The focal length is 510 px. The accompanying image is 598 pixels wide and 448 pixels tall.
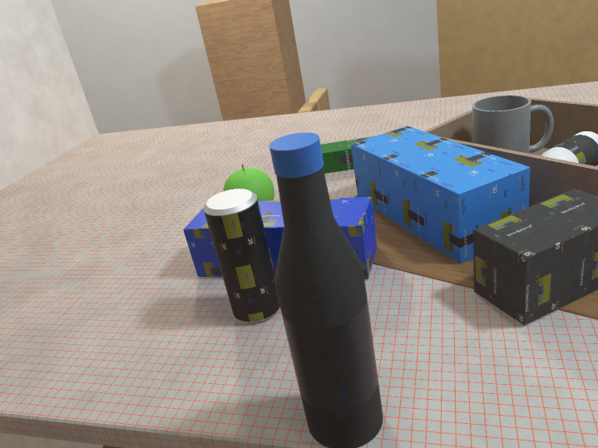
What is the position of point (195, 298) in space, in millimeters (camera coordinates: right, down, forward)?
(-121, 87, 594)

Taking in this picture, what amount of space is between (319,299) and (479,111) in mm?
485

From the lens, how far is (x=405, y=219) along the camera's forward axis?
2.112 ft

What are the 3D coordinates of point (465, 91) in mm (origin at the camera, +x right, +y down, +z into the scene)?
(584, -468, 1817)

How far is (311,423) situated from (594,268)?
296 millimetres

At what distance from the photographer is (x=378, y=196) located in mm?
690

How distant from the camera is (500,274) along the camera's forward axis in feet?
1.538

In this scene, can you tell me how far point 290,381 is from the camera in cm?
45.1

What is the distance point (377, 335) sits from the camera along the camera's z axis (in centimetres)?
48.6

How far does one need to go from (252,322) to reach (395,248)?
0.198 meters

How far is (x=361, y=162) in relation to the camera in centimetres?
70.4

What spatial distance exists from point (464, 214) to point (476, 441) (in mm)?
242

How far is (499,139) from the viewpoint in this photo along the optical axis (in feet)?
2.275

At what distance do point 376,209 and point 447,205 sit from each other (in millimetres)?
168

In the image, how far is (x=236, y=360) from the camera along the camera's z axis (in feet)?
1.599

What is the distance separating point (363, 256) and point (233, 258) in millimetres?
146

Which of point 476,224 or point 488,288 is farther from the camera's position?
point 476,224

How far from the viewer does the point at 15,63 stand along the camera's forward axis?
1154 mm

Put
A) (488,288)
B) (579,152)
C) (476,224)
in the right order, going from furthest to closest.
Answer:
(579,152) > (476,224) > (488,288)

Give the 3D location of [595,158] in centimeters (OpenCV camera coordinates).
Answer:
(38.1, -8.5, 66.9)

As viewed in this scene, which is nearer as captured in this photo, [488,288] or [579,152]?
[488,288]

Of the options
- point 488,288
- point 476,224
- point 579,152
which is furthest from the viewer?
point 579,152

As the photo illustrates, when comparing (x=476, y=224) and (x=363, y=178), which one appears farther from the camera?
(x=363, y=178)
